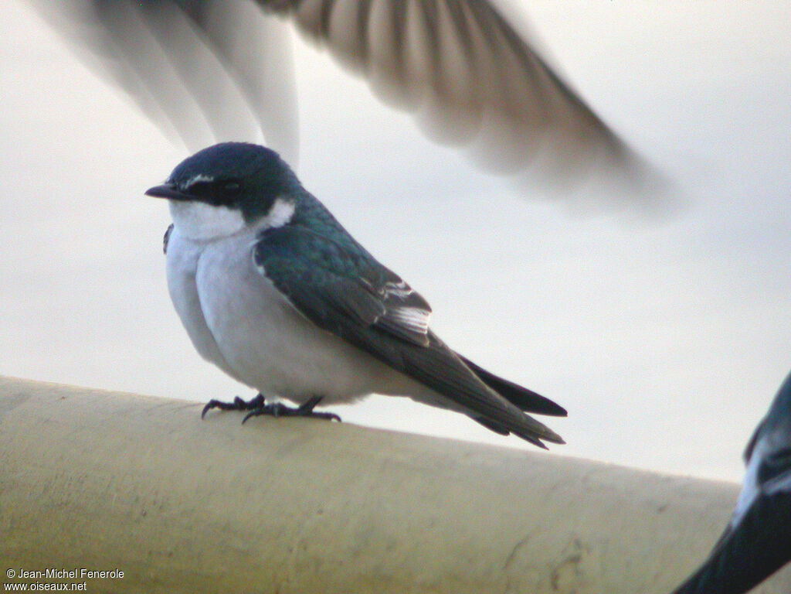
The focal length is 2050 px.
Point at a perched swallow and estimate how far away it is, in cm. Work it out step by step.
Pixel: (310, 301)
Endpoints: (149, 190), (544, 447)
Apparent span = √((544 − 149)² + (447 − 190)²) = 471 px
Physical span ≈ 12.0 cm
Depth = focal length × physical span / apparent span = 2050 × 12.0 / 471 = 52.2 cm
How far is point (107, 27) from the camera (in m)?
0.460
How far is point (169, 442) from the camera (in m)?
0.458
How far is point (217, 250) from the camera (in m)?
0.519
